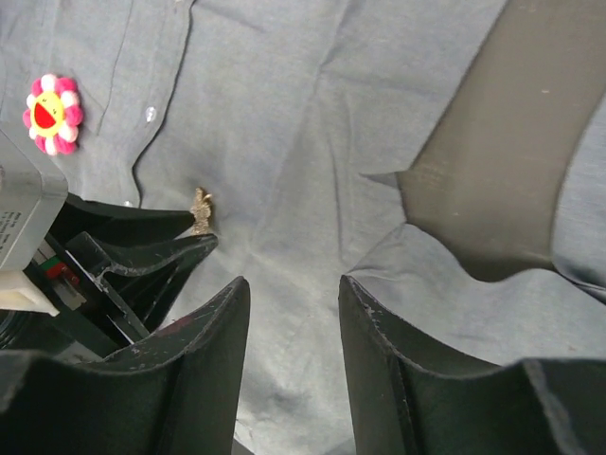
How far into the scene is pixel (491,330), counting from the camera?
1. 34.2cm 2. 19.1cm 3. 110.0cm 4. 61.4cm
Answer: 2
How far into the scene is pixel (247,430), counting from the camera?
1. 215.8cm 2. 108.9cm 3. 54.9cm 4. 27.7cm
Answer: 4
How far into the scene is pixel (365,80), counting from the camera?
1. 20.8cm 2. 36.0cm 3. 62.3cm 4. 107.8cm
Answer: 1
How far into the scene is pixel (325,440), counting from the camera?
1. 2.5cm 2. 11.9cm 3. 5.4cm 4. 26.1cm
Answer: 4
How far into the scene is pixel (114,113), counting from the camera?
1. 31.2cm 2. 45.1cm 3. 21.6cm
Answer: 1
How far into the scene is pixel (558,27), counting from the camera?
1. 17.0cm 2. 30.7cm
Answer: 1
